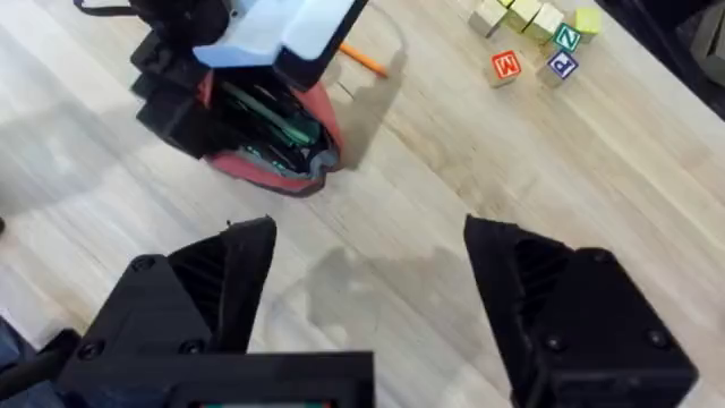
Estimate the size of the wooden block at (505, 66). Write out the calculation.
Real span ≈ 4.0 cm
Edges: (486, 75), (518, 61)
Apparent span = √((518 - 486)² + (75 - 61)²) = 35 px
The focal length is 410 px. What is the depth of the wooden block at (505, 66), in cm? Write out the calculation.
Distance = focal length × real span / apparent span = 410 × 4.0 / 35 = 46.9 cm
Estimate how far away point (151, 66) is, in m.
0.322
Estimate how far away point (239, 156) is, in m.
0.419
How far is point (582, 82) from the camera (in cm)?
52.8
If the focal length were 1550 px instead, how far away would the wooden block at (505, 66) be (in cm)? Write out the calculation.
Distance = focal length × real span / apparent span = 1550 × 4.0 / 35 = 177.1 cm
